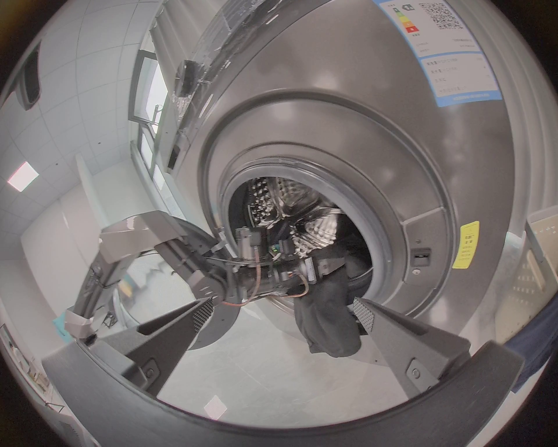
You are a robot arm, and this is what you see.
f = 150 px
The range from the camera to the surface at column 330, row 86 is 4 inches.
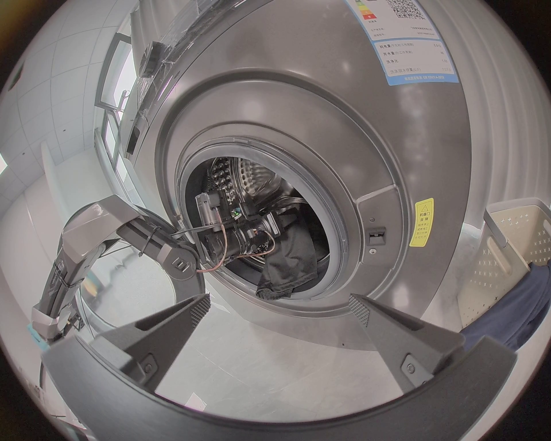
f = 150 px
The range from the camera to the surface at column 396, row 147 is 4 inches.
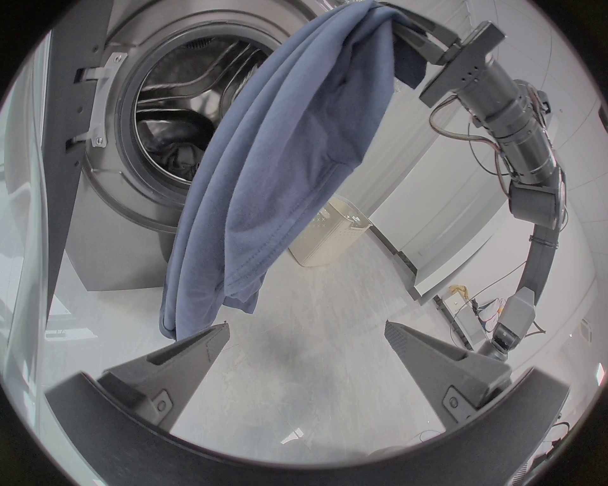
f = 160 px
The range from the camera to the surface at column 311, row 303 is 28 inches.
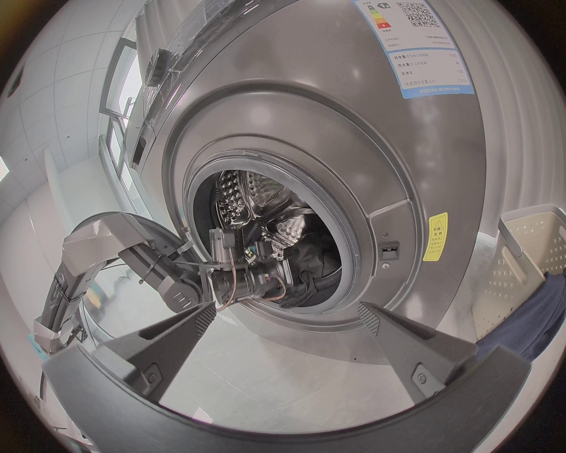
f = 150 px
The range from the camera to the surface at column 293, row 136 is 5 inches.
